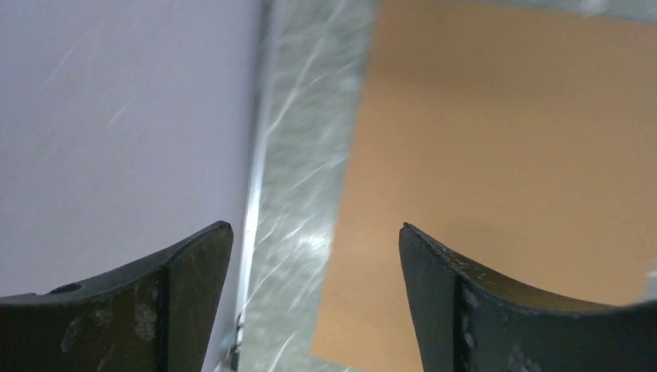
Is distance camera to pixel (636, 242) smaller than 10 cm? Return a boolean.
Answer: false
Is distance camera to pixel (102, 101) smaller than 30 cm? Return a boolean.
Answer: true
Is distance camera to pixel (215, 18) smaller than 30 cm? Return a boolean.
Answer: true
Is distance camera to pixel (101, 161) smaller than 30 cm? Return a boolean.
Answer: true
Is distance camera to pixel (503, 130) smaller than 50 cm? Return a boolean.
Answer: true
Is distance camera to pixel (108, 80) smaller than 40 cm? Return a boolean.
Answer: true
